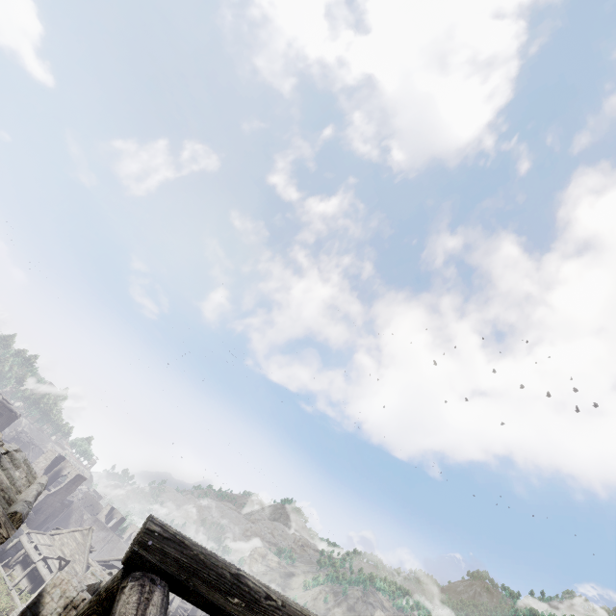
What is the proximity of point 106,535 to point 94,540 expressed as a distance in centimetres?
239

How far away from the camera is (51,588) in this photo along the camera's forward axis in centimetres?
1347

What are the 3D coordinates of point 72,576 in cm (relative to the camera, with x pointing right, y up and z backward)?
(-1101, -1254, -1441)

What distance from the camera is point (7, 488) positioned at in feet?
32.9

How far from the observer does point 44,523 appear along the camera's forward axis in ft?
173

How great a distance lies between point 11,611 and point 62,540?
7855 mm

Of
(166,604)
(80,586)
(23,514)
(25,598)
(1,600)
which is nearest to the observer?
(166,604)

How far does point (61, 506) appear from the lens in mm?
54281

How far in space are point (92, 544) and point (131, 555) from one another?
102m

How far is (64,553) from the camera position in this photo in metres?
33.0

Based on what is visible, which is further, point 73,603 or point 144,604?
point 73,603

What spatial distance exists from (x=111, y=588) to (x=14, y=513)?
8917 mm

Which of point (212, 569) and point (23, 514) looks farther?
point (23, 514)

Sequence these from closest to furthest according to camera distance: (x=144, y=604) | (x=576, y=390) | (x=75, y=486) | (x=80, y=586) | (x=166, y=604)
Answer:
(x=144, y=604)
(x=166, y=604)
(x=80, y=586)
(x=75, y=486)
(x=576, y=390)

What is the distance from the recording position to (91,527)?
34844mm

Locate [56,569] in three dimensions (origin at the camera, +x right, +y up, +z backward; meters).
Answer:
(-24.92, -25.88, -30.50)

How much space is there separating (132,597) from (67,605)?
17397mm

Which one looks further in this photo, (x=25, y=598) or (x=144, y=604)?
(x=25, y=598)

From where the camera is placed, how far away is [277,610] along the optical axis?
3.31 meters

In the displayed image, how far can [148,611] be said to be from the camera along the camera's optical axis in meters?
2.59

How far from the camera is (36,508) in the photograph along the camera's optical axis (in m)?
47.1

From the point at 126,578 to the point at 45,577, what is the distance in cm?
4225

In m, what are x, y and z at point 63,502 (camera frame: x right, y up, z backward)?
(-43.00, -34.21, -54.06)
